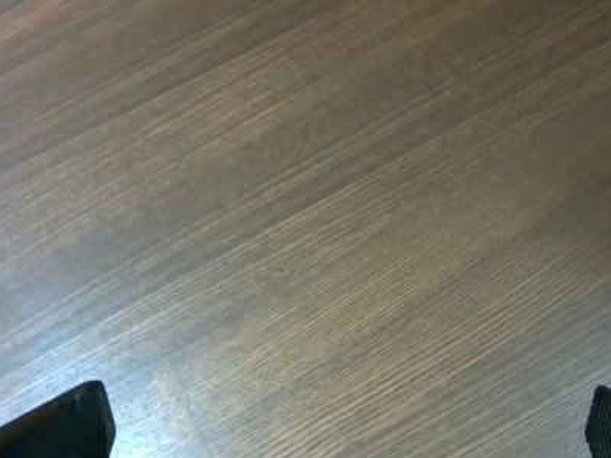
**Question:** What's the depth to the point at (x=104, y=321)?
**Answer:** 33.2 centimetres

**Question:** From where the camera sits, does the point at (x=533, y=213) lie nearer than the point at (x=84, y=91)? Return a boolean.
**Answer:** true

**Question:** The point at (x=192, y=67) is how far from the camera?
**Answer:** 35.3 centimetres

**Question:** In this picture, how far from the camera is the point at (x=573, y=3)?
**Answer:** 31.5 centimetres

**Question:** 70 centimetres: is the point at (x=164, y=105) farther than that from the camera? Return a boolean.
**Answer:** false

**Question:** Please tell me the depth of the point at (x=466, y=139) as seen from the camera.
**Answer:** 31.1 centimetres

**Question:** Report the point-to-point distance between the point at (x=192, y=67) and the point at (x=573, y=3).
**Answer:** 26.2 centimetres

